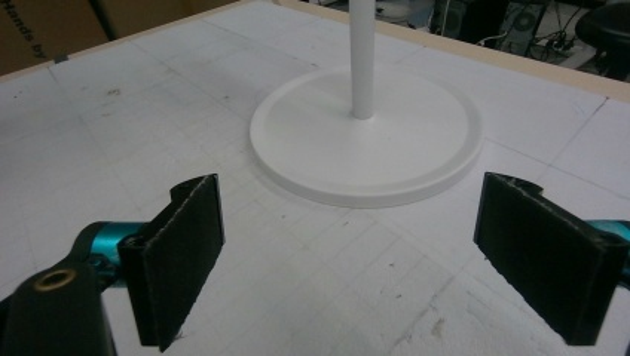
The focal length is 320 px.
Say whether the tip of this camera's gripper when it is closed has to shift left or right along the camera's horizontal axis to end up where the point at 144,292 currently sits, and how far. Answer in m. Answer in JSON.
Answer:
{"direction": "left", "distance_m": 0.044}

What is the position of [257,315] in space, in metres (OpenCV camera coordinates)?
(-0.032, 0.077, 0.180)

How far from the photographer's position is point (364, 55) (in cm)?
25.5

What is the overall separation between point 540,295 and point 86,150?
1.214 ft

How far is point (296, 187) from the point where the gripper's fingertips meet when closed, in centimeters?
13.0

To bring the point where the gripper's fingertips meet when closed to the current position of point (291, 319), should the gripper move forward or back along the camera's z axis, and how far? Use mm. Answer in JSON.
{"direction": "forward", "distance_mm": 64}

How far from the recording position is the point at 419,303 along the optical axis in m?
0.177

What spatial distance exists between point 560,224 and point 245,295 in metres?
0.164

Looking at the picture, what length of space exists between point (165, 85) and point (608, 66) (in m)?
1.244

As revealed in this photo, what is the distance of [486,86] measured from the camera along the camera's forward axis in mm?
331

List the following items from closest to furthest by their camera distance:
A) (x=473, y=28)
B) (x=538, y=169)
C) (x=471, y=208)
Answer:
(x=471, y=208)
(x=538, y=169)
(x=473, y=28)

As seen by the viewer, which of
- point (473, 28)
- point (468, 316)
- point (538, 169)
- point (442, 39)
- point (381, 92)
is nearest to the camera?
point (468, 316)

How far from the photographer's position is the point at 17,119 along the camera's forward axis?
37.1 cm

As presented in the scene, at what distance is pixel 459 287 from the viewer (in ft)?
0.594

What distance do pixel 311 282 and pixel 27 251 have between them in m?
0.207

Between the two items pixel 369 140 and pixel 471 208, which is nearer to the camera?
pixel 471 208

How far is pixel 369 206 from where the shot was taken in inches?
8.95

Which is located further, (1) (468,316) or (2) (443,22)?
(2) (443,22)

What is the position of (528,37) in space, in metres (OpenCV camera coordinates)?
(0.978, -0.641, 1.466)

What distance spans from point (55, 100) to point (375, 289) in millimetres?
448

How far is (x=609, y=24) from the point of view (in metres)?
0.946

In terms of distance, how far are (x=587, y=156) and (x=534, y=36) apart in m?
1.568

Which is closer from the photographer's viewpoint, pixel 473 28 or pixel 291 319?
pixel 291 319

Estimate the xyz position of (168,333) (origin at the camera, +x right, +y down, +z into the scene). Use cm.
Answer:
(-3.3, 3.5, 7.3)

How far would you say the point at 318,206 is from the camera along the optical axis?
23.5 cm

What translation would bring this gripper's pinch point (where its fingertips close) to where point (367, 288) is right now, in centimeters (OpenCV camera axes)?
(2.2, 5.7, 7.3)

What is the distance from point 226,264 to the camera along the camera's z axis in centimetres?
20.6
